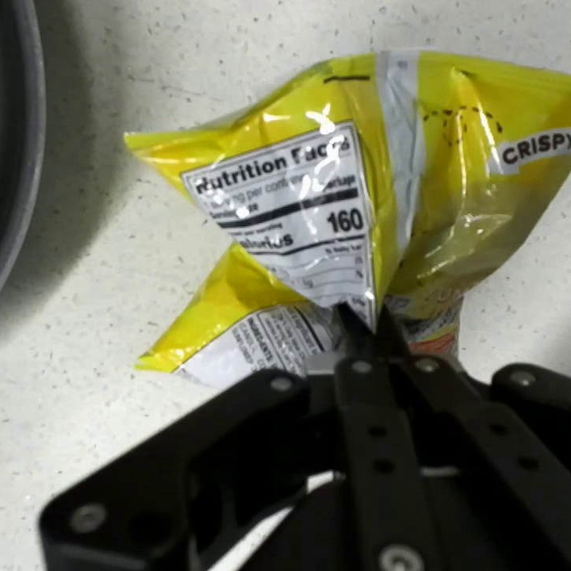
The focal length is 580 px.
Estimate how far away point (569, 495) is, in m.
0.079
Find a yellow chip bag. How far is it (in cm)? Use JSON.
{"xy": [376, 181], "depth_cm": 14.0}
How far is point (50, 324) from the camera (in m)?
0.274
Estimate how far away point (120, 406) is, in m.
0.296
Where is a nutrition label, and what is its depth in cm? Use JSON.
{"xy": [285, 195], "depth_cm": 14.6}
